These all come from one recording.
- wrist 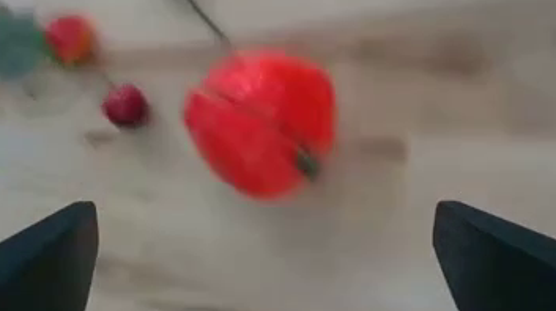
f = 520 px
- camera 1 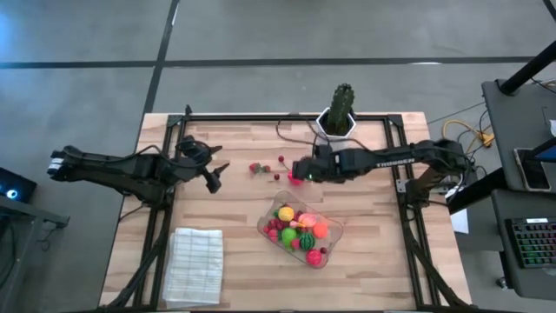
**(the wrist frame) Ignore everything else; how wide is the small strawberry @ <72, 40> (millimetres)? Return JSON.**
{"estimate_mm": 24}

